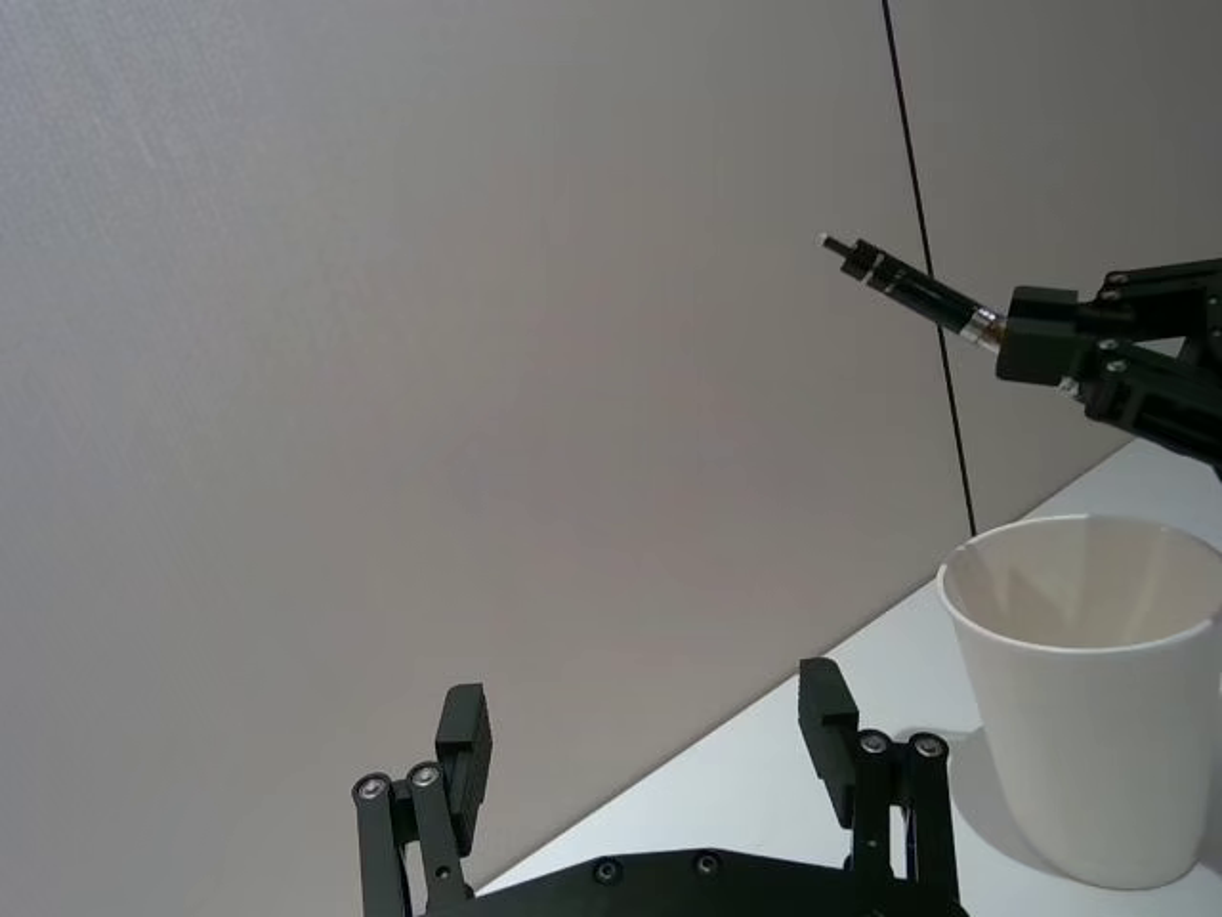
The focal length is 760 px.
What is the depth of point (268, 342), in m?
0.295
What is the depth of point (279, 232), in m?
0.292
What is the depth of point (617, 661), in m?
0.390
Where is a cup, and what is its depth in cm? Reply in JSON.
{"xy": [1089, 621], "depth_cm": 29.7}
